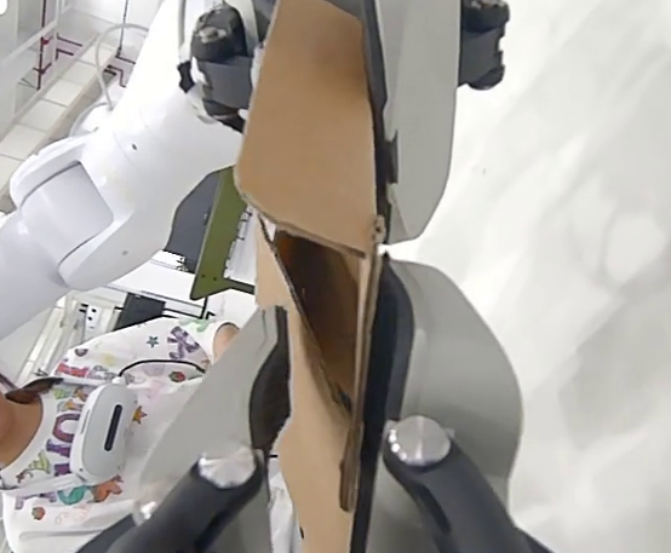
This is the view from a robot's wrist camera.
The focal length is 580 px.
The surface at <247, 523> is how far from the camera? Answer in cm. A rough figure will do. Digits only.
8

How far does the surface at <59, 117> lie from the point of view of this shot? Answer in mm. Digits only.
6264

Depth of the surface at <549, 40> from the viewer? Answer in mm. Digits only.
407

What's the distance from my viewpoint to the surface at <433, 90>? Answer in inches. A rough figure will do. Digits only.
5

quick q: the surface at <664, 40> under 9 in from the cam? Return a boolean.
False

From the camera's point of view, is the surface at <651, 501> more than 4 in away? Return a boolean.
True

